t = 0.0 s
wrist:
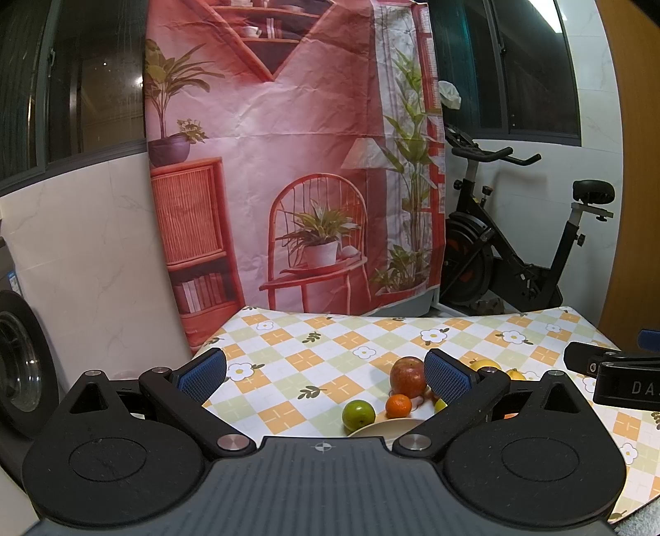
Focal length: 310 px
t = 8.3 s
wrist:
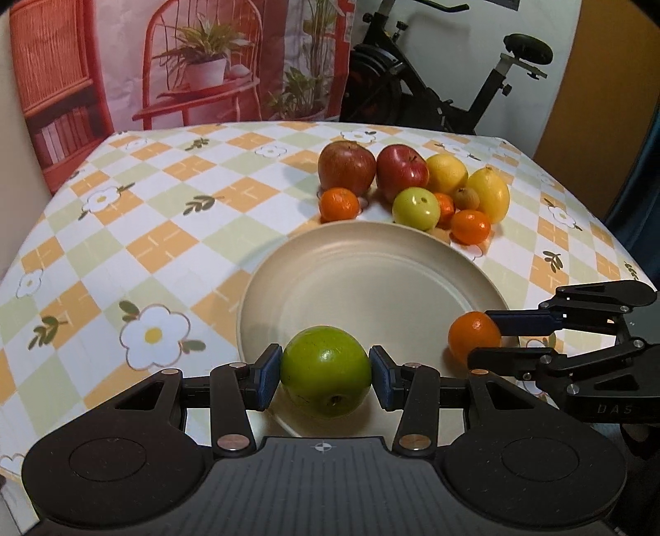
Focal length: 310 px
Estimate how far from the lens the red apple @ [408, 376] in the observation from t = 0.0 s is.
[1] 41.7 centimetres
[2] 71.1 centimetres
1
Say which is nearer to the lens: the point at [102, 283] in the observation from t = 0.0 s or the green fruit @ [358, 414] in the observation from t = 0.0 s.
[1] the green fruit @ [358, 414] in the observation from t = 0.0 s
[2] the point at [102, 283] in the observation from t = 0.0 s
1
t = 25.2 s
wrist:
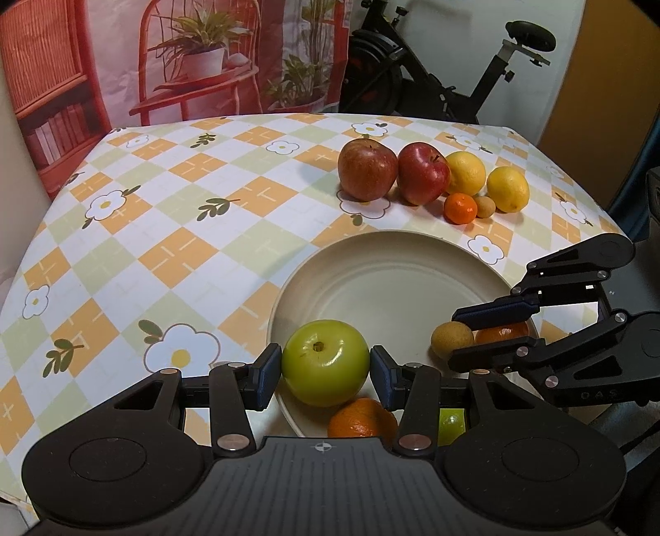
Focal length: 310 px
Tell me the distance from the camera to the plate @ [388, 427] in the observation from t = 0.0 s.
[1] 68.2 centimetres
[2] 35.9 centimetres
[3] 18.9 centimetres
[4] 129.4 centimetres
2
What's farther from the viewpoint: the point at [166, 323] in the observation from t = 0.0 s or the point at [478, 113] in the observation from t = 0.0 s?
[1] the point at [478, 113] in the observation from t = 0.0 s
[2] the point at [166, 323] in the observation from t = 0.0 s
1
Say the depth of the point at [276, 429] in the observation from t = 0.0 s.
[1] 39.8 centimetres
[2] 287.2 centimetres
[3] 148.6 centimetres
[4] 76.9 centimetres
1
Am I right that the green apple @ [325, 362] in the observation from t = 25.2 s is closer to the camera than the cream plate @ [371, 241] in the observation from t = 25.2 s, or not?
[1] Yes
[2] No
1
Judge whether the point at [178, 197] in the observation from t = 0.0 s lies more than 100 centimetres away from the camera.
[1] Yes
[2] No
2
